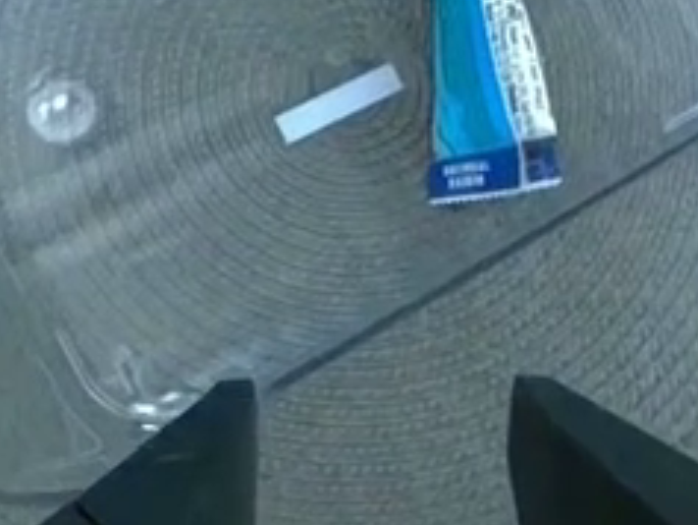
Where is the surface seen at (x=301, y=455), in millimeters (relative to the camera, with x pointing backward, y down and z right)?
(-269, 54, -14)

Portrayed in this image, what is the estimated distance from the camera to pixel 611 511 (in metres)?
0.08

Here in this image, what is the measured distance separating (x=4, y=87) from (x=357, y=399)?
141mm

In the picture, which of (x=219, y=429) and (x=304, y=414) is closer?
(x=219, y=429)

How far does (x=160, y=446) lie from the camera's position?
0.284 feet

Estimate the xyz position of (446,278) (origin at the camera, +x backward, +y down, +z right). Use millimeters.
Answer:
(-280, 5, 28)

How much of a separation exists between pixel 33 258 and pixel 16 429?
0.05 m

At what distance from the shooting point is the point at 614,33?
0.30 m

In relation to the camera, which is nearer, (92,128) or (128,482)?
(128,482)

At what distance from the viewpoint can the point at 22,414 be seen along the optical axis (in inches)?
10.57

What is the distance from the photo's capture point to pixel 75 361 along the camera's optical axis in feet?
0.89

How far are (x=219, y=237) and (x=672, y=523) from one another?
22.0 centimetres

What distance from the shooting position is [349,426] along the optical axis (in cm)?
27.2

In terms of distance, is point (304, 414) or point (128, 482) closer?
point (128, 482)

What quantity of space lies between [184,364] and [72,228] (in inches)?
2.05

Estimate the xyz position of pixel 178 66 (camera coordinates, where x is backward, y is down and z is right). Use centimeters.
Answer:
(-28.9, -5.9, -5.2)

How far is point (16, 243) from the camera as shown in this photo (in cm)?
27.8

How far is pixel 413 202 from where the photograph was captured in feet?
0.93

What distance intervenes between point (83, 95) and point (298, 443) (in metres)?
0.12

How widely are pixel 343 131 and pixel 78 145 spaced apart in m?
0.08

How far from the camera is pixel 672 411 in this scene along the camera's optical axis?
0.28 metres
